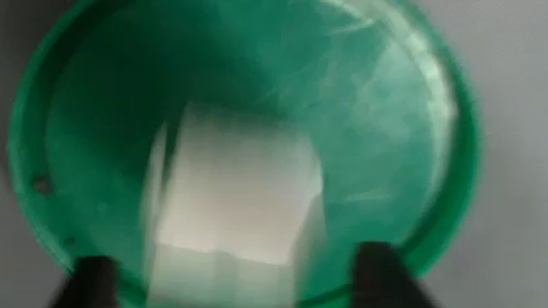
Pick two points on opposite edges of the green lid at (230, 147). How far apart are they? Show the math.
True span ~ 8.4 cm
Endpoints: (56, 257), (429, 23)
Apparent span = sqrt((429 - 56)**2 + (257 - 23)**2) = 440 px
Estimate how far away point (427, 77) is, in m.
0.136
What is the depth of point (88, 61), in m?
0.137
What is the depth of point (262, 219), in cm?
13.9
